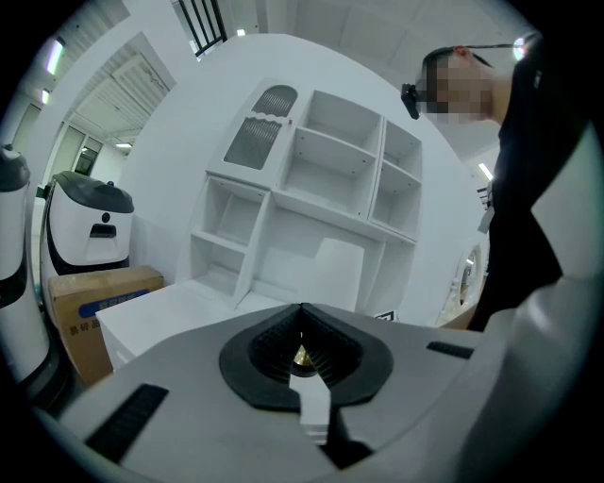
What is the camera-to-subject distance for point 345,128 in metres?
0.759

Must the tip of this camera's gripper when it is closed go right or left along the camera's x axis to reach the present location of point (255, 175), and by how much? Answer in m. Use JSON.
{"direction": "left", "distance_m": 0.191}

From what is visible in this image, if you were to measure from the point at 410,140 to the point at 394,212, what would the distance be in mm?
469

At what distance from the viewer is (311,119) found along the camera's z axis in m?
0.762

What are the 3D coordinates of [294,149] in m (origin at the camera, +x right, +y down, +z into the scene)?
(-0.039, -0.490, 0.699)

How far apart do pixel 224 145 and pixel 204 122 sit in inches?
25.42

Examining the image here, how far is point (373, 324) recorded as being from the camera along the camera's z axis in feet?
0.244

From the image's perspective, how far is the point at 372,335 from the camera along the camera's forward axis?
0.062 m

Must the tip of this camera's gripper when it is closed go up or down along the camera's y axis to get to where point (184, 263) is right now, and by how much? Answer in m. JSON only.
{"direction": "down", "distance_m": 0.054}

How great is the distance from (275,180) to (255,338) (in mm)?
555

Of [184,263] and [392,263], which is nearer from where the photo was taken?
[184,263]

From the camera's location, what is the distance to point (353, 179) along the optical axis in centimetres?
81.2

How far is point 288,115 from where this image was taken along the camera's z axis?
1.731 ft

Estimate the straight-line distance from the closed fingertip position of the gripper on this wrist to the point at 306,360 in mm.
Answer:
369

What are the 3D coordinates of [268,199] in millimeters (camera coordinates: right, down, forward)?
(-132, -157, 540)

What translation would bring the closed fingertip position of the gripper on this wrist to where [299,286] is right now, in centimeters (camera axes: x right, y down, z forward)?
(-2.3, 21.7, 68.2)

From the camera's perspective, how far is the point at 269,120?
520mm

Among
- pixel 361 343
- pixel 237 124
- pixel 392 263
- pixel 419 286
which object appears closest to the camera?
pixel 361 343

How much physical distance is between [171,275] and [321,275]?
0.979m

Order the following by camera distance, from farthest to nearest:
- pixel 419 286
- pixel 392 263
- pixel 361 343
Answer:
pixel 419 286
pixel 392 263
pixel 361 343

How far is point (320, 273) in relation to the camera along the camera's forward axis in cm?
33.7

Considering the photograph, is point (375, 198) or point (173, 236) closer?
point (375, 198)

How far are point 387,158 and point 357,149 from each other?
1.514 ft

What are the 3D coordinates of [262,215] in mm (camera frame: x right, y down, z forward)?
(-154, -93, 542)

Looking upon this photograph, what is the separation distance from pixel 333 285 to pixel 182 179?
107.8 centimetres

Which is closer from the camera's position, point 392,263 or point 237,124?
point 237,124

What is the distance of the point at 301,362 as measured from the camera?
0.326 meters
